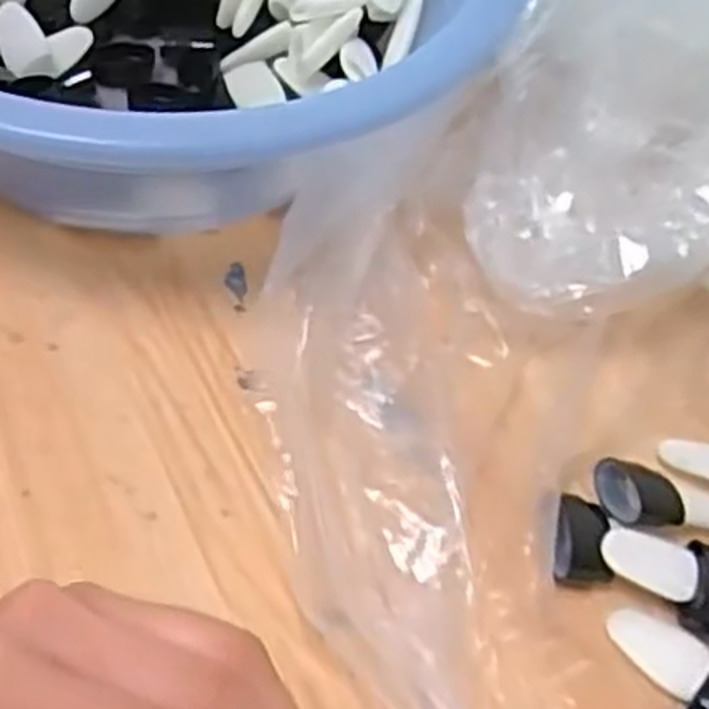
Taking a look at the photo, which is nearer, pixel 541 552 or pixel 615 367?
pixel 541 552

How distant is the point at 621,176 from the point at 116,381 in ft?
0.74

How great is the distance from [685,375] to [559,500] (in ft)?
0.33

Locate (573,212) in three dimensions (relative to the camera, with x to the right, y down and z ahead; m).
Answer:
(0.089, -0.062, 0.439)

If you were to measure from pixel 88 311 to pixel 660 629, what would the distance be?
24.7 centimetres

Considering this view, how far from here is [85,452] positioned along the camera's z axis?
0.38 meters

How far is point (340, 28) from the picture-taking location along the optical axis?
49.0cm

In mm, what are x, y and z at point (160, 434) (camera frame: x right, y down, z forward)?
(-79, 31, 393)

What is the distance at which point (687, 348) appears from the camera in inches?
18.27

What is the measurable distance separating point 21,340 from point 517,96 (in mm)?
236

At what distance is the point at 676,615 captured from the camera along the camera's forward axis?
382mm

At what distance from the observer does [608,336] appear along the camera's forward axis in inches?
18.21

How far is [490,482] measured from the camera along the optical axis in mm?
402

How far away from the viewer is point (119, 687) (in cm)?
21.5

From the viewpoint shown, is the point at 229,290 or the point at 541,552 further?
the point at 229,290

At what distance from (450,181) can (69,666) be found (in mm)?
293

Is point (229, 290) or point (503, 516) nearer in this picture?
point (503, 516)

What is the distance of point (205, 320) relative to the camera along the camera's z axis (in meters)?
0.43

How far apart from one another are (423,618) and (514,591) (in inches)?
1.41

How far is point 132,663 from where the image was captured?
21.9 cm

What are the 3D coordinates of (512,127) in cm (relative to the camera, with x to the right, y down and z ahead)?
(6.8, -10.3, 45.3)
